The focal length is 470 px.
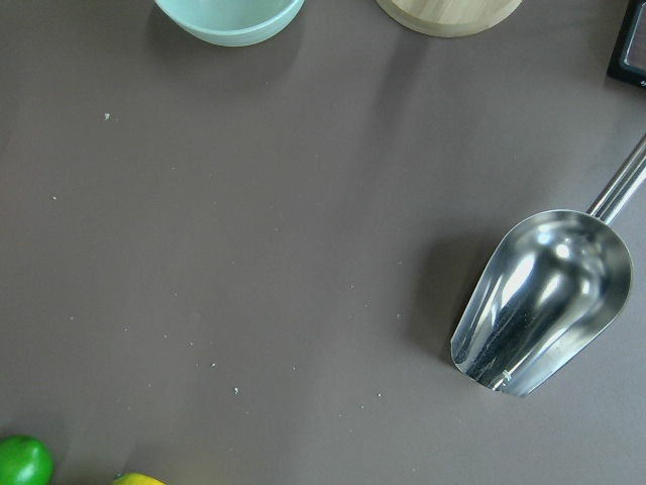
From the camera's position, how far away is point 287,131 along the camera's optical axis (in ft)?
1.299

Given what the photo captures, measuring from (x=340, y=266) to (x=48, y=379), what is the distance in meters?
0.252

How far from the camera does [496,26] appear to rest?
15.87 inches

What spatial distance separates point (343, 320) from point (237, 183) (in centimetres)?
14.4

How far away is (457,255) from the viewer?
0.381 m

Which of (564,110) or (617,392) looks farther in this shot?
(564,110)

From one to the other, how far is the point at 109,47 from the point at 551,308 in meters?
0.426

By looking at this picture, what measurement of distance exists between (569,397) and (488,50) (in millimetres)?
294

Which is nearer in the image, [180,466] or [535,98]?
[180,466]

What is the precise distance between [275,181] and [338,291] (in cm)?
10.6

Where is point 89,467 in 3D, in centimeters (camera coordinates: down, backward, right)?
(17.8, -36.6, -18.5)

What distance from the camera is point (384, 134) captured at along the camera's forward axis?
1.292ft

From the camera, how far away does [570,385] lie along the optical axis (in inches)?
14.43

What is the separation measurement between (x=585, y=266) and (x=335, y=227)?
0.193 m

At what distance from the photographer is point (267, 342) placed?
0.375 metres

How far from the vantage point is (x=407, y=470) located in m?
0.361

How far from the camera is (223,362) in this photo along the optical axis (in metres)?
0.374

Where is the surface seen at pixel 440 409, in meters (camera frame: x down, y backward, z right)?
(0.132, -0.366, 0.091)

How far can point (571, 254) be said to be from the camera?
0.356 meters

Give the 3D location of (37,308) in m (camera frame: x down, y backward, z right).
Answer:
(0.056, -0.382, -0.235)

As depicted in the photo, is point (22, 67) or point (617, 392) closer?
point (617, 392)
